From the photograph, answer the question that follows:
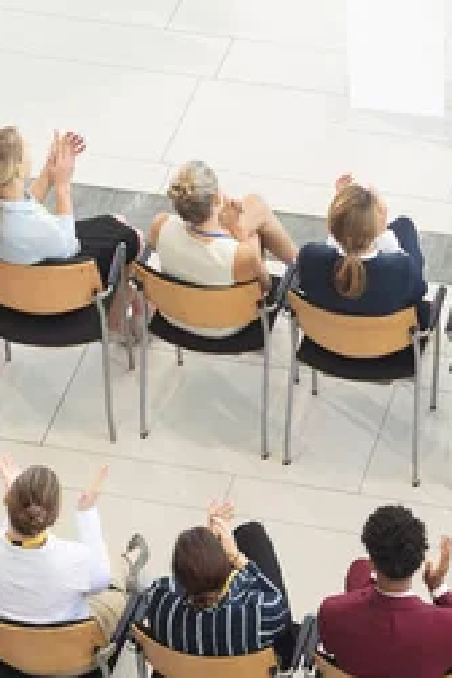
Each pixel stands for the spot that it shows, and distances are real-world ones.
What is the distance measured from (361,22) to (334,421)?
7.28ft

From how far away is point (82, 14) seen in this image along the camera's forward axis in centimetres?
949

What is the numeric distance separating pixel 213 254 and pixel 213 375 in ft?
2.37

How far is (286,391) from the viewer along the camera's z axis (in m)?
7.77

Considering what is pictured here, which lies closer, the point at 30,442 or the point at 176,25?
the point at 30,442

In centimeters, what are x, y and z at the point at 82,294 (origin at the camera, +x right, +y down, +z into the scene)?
(-42, -13, 738)

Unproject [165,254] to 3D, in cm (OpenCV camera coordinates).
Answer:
(-18, -25, 736)

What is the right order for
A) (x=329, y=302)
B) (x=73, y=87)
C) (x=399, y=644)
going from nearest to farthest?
(x=399, y=644), (x=329, y=302), (x=73, y=87)

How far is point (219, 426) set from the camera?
770 centimetres

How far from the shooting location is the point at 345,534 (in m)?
7.28

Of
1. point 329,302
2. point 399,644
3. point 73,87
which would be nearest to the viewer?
point 399,644

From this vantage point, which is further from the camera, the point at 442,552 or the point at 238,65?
the point at 238,65

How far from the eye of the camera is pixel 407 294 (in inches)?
281

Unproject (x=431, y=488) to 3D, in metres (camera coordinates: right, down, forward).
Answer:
(0.61, 0.44, 7.40)

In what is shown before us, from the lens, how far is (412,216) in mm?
8462

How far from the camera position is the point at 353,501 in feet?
24.2

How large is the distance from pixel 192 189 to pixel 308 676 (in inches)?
60.5

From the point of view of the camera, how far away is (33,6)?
955 cm

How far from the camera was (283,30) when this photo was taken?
934cm

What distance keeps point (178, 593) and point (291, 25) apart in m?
3.69

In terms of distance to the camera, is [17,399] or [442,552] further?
[17,399]

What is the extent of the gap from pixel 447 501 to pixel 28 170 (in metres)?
1.58

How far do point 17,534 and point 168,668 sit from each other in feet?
1.66
